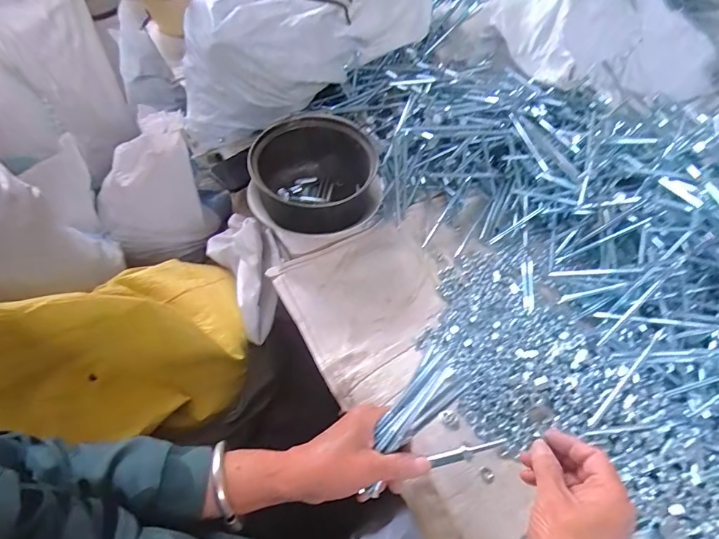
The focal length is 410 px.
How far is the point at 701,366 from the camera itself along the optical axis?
1.512ft

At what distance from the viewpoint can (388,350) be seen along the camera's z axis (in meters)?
0.500

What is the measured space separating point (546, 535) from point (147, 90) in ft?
4.032

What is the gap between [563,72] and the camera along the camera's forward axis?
640mm

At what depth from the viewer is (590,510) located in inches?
11.91

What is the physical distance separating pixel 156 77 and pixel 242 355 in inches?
32.35

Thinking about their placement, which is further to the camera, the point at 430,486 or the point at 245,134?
the point at 245,134

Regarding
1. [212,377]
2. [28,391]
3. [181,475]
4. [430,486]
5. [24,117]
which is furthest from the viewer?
[24,117]

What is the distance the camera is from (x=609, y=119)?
0.626 meters

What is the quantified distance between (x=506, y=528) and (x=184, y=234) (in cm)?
74.3

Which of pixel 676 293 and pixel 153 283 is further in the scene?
pixel 153 283

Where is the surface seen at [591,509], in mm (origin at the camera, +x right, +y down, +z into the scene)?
(171, 177, 303)

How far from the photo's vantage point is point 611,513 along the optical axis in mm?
301

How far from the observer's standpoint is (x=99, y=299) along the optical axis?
1.650ft

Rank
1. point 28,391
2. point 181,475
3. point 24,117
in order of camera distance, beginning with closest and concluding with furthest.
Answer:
point 181,475
point 28,391
point 24,117

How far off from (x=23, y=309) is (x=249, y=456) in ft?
1.001

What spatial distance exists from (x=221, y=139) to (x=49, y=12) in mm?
434

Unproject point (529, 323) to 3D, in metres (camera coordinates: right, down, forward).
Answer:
(0.216, 0.068, 0.521)

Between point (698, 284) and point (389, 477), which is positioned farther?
point (698, 284)

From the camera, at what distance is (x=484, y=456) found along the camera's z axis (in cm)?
43.8

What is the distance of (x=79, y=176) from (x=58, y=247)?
42.7cm

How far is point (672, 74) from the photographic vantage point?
82.3cm

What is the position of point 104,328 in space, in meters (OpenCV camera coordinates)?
(-0.318, 0.073, 0.510)
